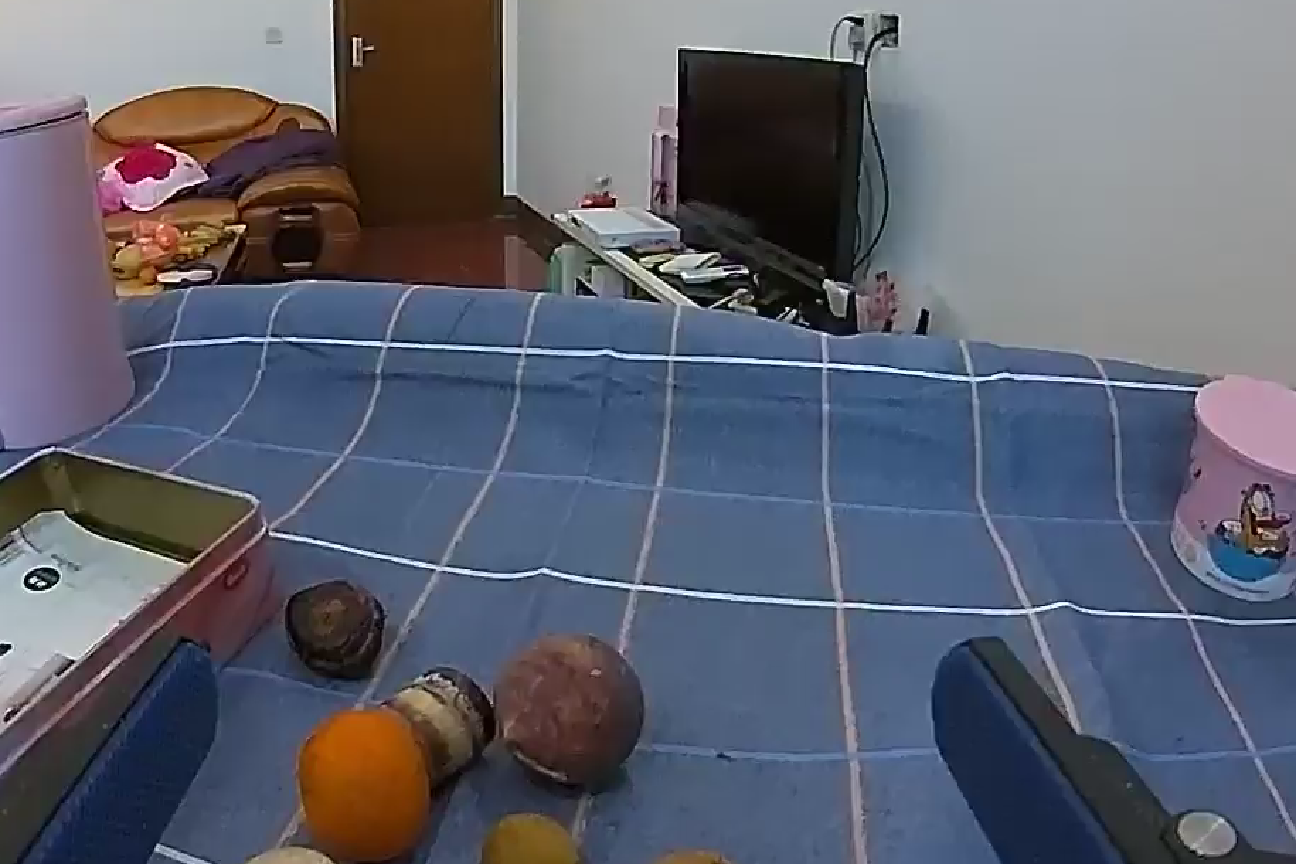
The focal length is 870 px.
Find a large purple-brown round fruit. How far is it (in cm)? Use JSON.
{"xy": [572, 710], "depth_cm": 25.4}
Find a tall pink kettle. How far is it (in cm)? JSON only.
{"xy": [30, 357], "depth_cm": 47.5}
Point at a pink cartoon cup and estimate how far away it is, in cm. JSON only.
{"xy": [1272, 461], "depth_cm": 31.0}
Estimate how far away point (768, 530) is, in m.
0.42
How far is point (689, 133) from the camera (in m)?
2.19
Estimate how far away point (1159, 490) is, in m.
0.42
